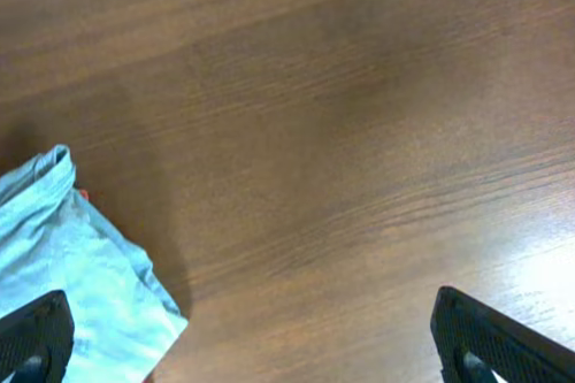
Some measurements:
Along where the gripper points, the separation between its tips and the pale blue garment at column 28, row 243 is 7 inches.
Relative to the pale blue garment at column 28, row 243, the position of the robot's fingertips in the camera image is lower.
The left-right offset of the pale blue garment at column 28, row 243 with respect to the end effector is 7 inches to the left.
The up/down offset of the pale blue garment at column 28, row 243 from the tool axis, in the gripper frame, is 4 inches down.
